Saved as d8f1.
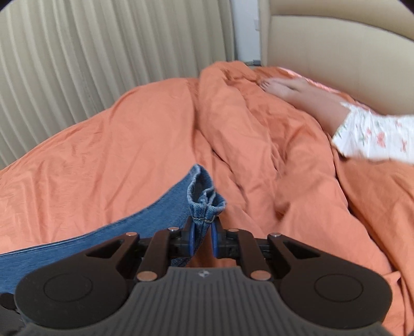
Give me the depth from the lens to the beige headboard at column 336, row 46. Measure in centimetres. 55.3 centimetres
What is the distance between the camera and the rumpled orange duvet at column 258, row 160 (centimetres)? 32.2 centimetres
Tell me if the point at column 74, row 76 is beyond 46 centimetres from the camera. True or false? True
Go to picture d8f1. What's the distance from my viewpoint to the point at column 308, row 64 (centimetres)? 76.8 centimetres
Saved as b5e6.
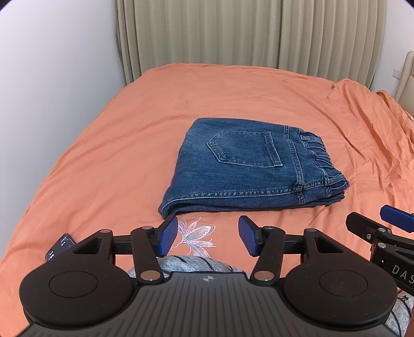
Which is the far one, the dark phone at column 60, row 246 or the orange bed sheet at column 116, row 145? The orange bed sheet
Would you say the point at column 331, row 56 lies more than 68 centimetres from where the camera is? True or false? True
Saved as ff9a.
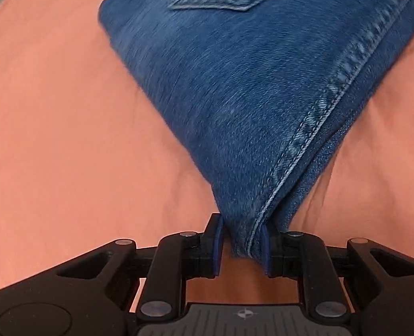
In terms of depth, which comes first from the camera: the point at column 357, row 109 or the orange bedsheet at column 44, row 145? The point at column 357, row 109
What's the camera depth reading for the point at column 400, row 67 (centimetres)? 13.8 centimetres
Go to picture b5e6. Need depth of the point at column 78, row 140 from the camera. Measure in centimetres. 42.2 centimetres
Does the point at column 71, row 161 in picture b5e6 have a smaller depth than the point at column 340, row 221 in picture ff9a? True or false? False
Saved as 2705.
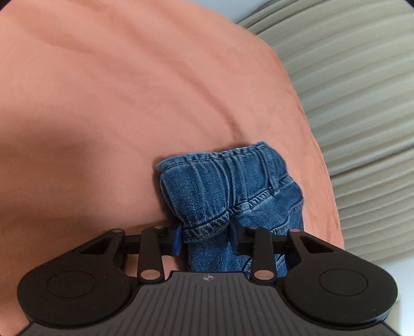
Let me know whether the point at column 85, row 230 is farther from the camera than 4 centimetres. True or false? True
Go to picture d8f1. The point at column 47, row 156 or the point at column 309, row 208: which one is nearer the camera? The point at column 309, row 208
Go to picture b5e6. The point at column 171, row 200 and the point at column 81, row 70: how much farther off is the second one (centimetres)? 51.4 centimetres
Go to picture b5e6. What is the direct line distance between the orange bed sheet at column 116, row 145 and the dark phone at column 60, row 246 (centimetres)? 26.5 centimetres
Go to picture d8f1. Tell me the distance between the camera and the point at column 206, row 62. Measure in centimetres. 132.1 centimetres
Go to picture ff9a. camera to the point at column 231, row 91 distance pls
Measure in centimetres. 14.7 centimetres
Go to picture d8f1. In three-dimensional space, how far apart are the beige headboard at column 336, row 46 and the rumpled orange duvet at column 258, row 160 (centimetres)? 76.4 centimetres
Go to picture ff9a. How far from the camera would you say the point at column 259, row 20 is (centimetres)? 15.5 centimetres
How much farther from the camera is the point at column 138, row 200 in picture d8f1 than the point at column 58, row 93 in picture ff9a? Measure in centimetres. 10.6 centimetres
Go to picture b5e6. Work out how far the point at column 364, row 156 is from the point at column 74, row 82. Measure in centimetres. 132.2 centimetres
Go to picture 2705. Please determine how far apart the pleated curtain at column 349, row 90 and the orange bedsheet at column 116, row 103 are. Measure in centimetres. 131.6 centimetres
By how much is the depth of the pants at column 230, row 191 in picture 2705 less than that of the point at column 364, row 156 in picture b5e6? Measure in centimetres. 26.9 centimetres
